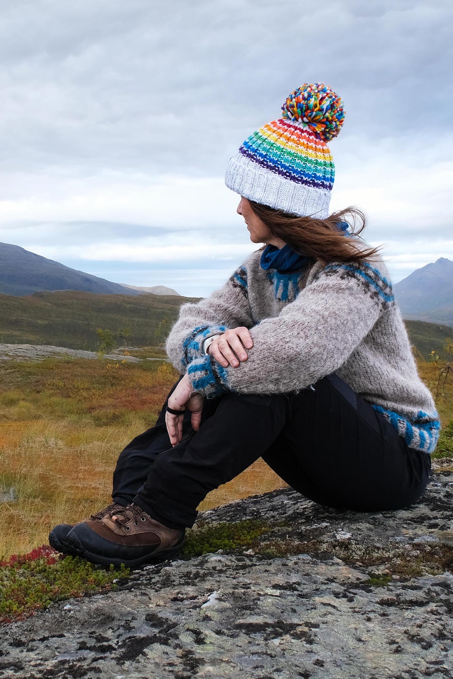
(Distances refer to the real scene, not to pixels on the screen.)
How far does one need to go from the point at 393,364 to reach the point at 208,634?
1560 millimetres

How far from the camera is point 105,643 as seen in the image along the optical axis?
60.3 inches

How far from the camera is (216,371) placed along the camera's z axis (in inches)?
85.3

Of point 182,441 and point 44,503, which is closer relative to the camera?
point 182,441

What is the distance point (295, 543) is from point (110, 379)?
1783 centimetres

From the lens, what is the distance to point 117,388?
17984mm

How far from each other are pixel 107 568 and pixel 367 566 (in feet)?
3.75

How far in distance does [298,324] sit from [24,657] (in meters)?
1.49

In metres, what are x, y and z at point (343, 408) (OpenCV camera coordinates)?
(0.52, 0.31, 2.21)

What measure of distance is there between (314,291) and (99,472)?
20.8 feet

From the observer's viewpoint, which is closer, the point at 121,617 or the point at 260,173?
the point at 121,617

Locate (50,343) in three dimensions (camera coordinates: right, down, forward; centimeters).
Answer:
(-2507, 51, 7038)

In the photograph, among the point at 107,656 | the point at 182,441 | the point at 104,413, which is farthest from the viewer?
the point at 104,413

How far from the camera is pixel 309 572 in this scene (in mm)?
2049

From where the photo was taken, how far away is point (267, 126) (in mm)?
2729

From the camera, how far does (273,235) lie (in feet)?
9.12

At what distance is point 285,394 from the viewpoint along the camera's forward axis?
2115mm

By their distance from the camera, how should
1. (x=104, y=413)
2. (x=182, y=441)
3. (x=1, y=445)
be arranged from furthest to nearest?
1. (x=104, y=413)
2. (x=1, y=445)
3. (x=182, y=441)

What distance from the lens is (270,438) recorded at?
2.08 meters

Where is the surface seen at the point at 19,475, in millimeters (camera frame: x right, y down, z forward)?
(-2935, 1940, 7039)

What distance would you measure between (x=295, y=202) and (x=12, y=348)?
29061 mm

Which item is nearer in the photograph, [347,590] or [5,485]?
[347,590]

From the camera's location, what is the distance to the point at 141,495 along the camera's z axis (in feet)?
7.38
